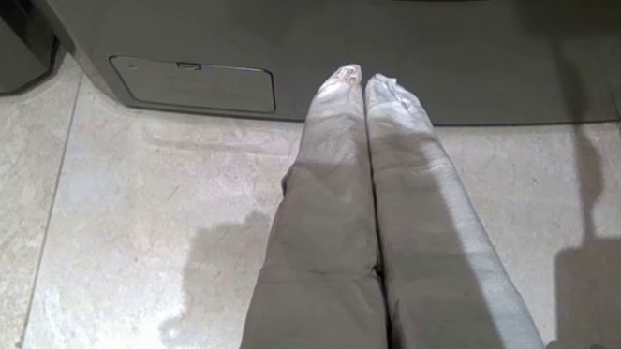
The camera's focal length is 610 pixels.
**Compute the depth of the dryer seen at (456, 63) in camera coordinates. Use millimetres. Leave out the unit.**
583

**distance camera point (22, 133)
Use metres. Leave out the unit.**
0.752

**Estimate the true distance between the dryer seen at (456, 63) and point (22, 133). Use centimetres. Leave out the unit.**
52.0

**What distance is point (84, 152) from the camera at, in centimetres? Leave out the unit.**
74.7

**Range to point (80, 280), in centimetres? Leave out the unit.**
70.5

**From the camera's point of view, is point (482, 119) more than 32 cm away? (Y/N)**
Y

